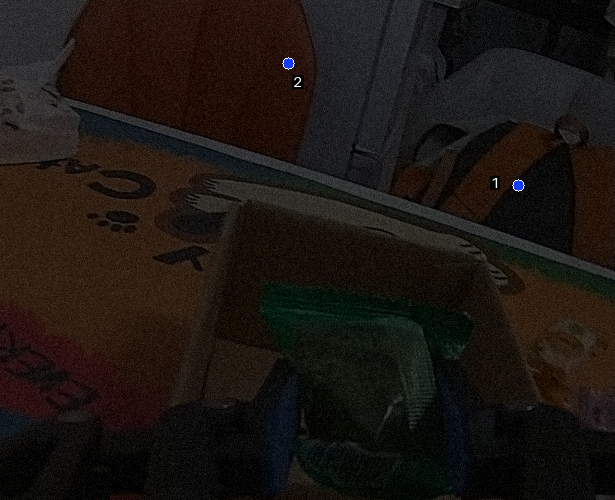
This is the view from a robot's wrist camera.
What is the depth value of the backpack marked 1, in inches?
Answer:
The depth is 37.9 in.
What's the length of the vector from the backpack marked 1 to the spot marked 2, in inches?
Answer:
roughly 19.4 in
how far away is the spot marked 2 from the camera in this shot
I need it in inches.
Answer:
46.9 in.
